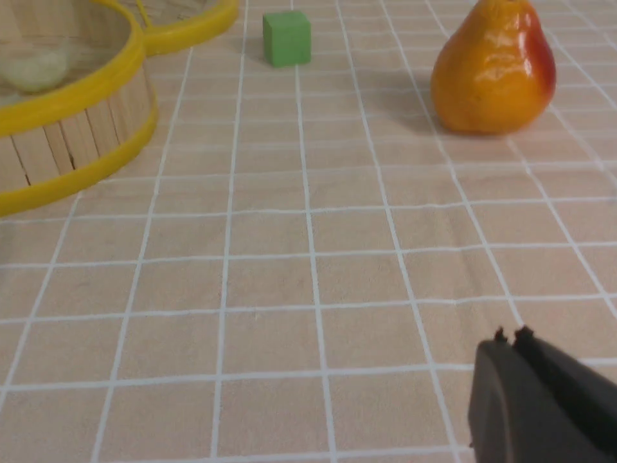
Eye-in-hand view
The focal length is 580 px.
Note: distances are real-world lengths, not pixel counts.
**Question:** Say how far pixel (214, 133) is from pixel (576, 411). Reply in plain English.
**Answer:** The estimated distance from pixel (576, 411) to pixel (214, 133) is 378 mm.

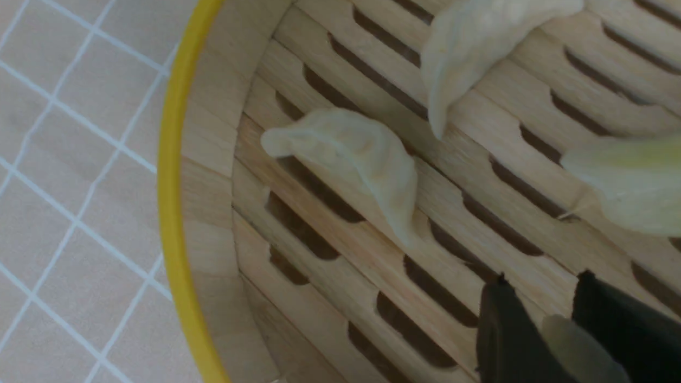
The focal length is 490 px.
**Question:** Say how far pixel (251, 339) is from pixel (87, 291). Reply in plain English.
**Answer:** The estimated distance from pixel (87, 291) to pixel (251, 339) is 99 mm.

